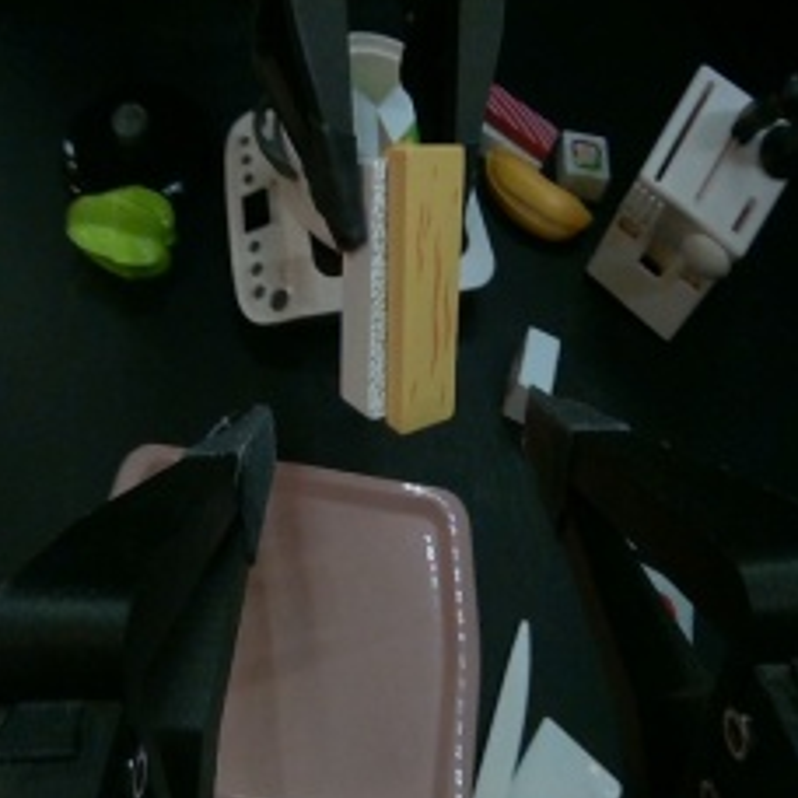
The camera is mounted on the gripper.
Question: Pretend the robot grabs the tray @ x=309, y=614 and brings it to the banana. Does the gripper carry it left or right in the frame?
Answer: right

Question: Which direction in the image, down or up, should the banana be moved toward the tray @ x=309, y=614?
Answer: down

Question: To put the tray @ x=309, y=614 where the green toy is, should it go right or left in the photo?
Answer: left

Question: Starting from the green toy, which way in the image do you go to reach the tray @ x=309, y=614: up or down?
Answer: down

